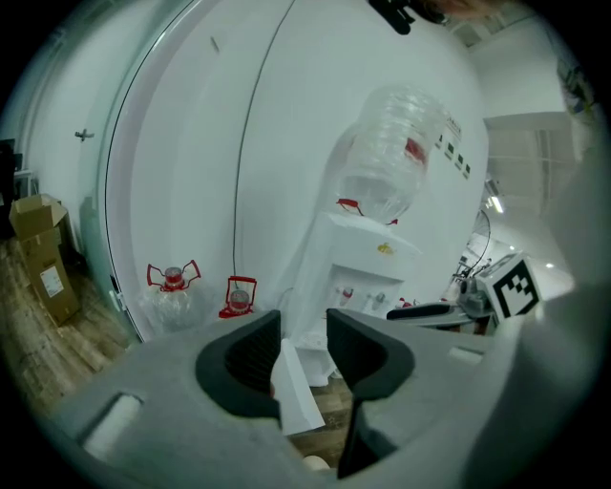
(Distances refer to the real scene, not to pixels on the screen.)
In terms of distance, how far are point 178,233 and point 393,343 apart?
739 mm

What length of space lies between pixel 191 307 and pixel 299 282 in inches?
16.88

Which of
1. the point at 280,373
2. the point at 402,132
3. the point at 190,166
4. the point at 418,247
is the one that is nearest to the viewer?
the point at 402,132

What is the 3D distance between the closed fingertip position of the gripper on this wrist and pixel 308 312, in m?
0.341

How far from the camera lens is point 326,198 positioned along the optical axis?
550 millimetres

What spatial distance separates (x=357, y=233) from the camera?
1.042 feet

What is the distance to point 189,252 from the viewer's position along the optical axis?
1.742ft

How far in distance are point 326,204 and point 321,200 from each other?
2.7 centimetres

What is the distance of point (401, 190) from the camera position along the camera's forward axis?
340 mm

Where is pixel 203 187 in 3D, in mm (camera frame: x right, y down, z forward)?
(-387, -205, 463)

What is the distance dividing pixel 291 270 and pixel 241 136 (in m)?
0.580

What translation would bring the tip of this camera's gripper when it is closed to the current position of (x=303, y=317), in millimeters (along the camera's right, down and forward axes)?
(-16, 176, 295)

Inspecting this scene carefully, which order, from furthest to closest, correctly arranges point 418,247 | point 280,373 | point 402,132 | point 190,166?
point 418,247, point 190,166, point 280,373, point 402,132

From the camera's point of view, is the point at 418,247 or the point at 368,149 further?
the point at 418,247

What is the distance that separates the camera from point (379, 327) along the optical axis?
0.069 meters

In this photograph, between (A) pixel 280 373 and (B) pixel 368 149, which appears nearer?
(B) pixel 368 149

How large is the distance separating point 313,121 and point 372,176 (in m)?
0.328

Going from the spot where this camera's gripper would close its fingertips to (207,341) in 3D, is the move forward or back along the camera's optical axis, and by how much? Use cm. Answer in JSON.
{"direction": "back", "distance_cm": 5.3}

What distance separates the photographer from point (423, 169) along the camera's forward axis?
1.041ft

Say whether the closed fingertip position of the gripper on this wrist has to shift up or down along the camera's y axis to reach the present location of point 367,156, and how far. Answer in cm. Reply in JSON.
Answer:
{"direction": "up", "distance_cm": 28.2}

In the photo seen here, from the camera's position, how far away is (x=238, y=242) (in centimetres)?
55.6

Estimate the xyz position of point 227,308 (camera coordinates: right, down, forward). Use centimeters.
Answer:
(-26.0, 22.5, 42.1)

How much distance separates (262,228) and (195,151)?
404mm

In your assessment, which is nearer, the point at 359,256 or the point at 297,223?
the point at 359,256

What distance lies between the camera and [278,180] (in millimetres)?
503

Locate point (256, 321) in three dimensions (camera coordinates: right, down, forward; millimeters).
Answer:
(-34, 55, 89)

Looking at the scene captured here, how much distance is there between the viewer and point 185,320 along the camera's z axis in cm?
39.3
